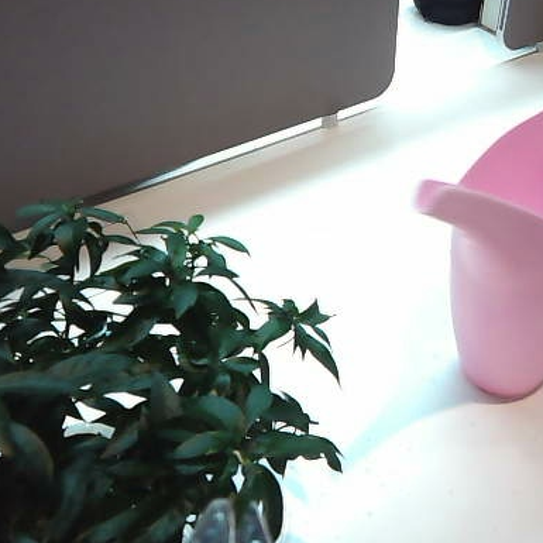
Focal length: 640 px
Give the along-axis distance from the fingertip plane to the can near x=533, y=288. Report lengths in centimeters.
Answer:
About 31.1 centimeters
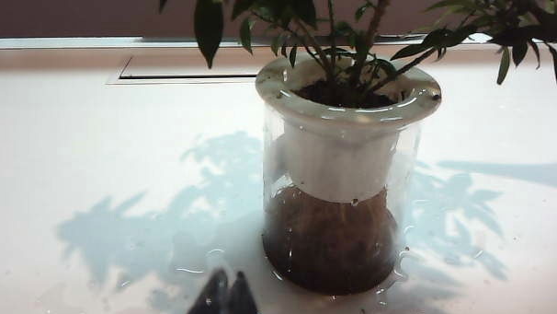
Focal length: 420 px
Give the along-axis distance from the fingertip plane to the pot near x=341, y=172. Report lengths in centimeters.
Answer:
About 13.7 centimeters
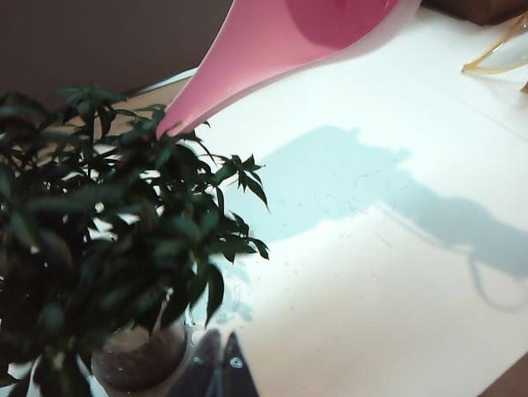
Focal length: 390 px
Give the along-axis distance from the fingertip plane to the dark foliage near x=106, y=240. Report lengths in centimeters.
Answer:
About 10.8 centimeters
